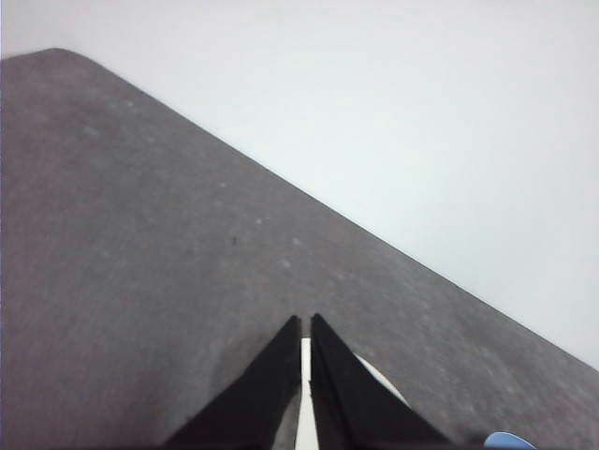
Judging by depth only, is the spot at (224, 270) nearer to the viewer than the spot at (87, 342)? Nope
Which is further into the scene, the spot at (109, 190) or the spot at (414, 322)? The spot at (414, 322)
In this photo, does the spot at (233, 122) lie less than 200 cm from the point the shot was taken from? Yep
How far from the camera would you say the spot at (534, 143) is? About 73.5 cm
